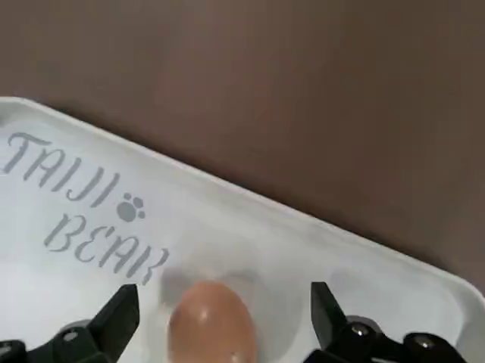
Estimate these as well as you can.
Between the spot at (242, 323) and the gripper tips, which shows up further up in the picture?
the gripper tips
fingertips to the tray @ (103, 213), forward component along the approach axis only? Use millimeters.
roughly 10mm
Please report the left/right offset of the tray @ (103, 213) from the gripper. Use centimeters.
6.9cm to the left
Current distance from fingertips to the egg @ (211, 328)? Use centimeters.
roughly 2.5cm
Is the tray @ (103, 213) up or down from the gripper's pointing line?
up
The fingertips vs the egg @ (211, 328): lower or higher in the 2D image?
higher
